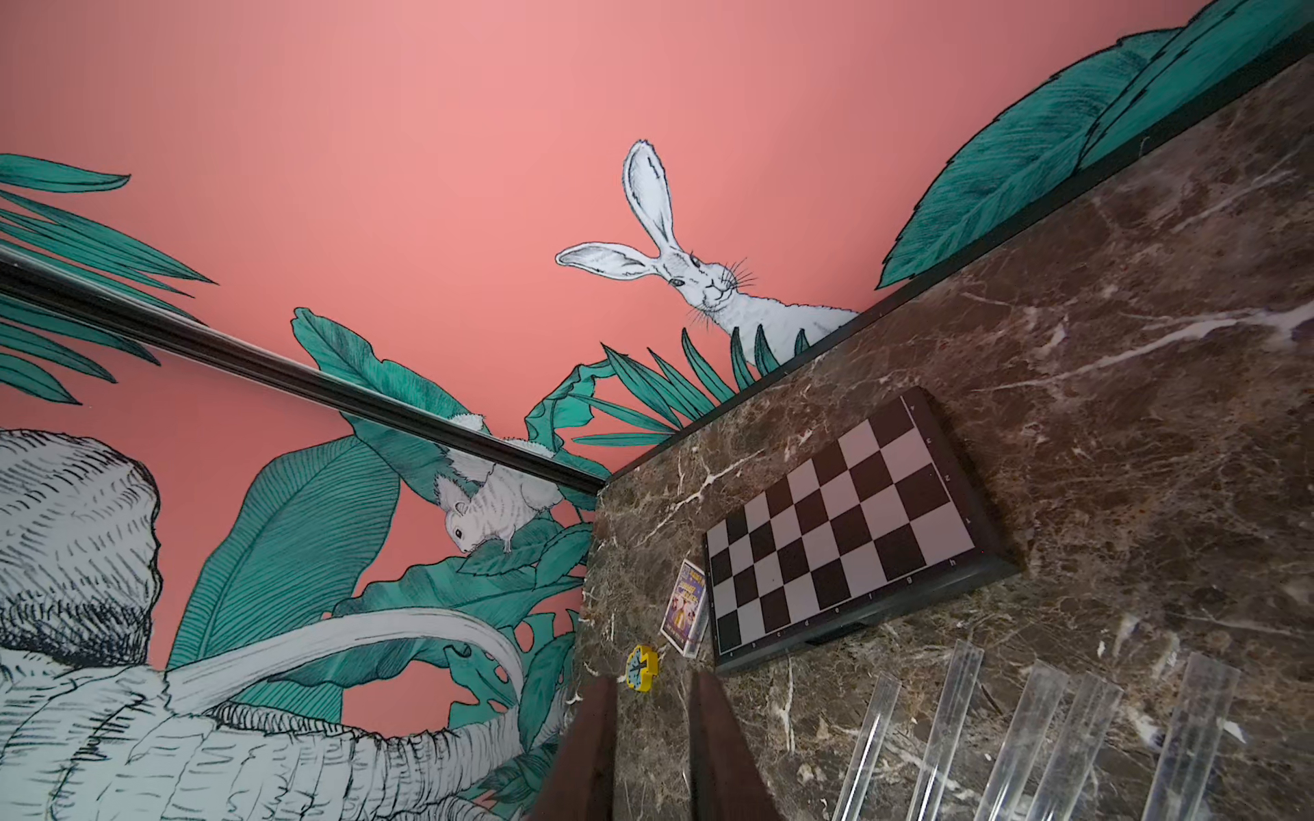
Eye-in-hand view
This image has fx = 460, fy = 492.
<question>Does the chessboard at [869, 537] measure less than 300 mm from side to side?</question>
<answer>Yes</answer>
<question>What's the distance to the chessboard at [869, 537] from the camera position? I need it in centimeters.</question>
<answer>36.6 cm or so.</answer>
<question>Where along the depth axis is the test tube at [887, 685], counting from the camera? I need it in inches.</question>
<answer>Roughly 13.5 in.</answer>
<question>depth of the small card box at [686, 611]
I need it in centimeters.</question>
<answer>Approximately 54.4 cm.</answer>
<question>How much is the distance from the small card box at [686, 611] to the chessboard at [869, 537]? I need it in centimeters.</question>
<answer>Best guess: 25.3 cm.</answer>
